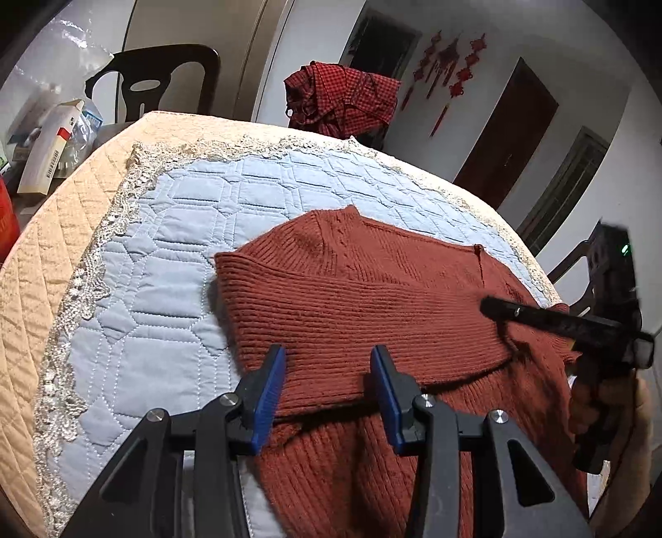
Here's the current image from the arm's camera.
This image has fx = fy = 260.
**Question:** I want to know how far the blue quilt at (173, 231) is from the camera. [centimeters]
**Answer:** ~16.5 cm

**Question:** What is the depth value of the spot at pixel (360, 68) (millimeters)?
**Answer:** ~2389 mm

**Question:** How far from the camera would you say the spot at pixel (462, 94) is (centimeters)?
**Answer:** ~170.8 cm

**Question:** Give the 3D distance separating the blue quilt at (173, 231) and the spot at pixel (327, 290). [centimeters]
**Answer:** ~12.4 cm

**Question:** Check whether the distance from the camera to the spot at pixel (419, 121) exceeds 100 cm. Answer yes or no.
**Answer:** yes

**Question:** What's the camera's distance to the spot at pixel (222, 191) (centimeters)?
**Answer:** ~21.8 cm

